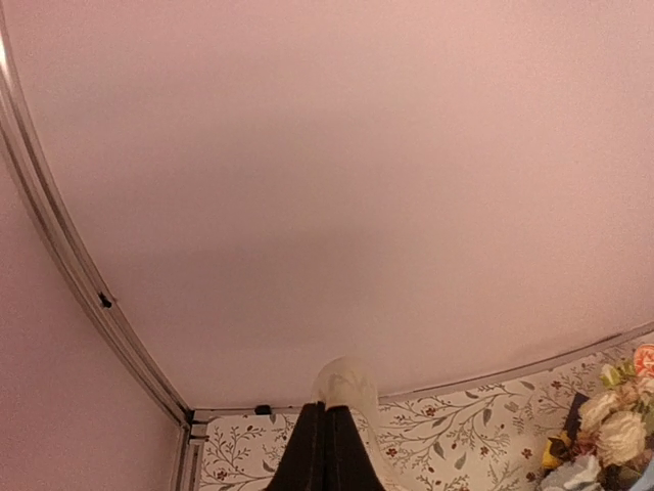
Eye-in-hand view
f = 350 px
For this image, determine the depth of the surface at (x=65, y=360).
306 mm
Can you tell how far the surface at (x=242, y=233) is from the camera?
351 mm
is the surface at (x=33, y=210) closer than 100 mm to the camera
no
